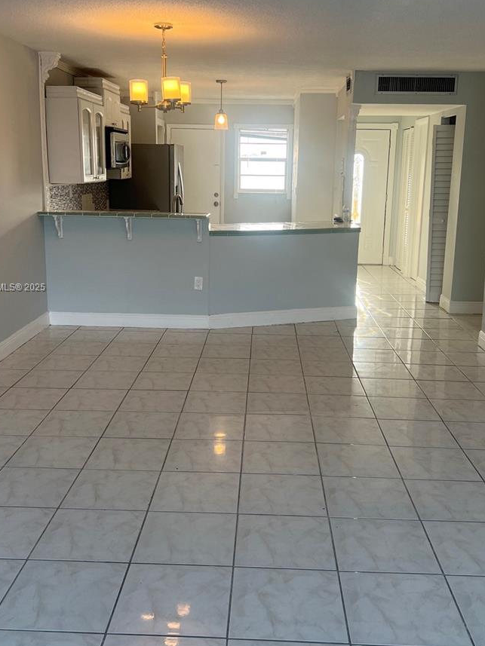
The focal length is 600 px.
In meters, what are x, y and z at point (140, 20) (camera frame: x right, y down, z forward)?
(-0.63, -1.86, 3.60)

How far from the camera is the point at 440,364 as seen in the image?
445cm

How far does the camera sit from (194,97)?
8.26 m

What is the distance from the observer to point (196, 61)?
203 inches

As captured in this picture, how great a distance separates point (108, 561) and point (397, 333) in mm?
3617

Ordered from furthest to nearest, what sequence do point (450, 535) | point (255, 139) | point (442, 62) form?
point (255, 139), point (442, 62), point (450, 535)

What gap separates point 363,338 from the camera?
5.06 meters

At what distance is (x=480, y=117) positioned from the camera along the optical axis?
17.9 feet

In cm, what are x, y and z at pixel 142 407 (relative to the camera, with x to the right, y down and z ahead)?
(-58, 49, 356)

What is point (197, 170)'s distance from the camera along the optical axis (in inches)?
341

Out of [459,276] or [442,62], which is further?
[459,276]

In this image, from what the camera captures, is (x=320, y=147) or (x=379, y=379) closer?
(x=379, y=379)

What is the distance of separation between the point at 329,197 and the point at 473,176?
192cm

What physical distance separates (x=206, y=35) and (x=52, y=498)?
10.2 ft

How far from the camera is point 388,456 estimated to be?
9.92 ft

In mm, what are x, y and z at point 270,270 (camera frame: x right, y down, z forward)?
(248, -464, 5293)

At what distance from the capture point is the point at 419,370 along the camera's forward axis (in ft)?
14.1

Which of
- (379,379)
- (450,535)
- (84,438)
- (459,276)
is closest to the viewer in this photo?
(450,535)

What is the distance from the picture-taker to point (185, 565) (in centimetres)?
220

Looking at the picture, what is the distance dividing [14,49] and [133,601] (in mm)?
3988

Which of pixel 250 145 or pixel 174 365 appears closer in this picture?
pixel 174 365

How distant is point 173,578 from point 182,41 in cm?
359

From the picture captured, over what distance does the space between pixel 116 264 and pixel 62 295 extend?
558 mm
